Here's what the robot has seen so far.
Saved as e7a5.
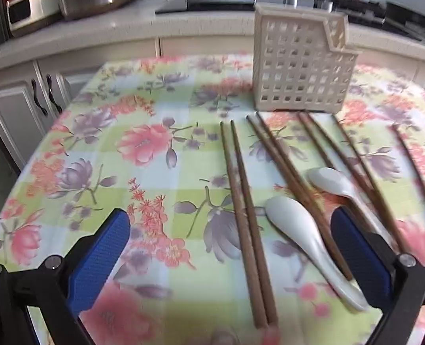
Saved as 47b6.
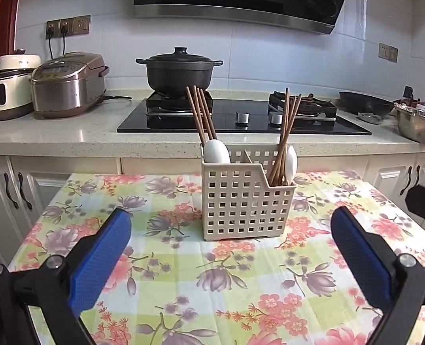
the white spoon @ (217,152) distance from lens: 34 cm
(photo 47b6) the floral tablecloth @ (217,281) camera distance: 33 cm
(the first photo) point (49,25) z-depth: 64 cm
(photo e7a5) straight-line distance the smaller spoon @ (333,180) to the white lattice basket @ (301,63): 16 cm
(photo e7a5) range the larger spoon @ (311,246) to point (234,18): 45 cm
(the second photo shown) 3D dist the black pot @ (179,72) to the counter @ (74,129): 36 cm
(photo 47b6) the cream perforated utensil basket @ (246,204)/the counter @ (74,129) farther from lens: the counter
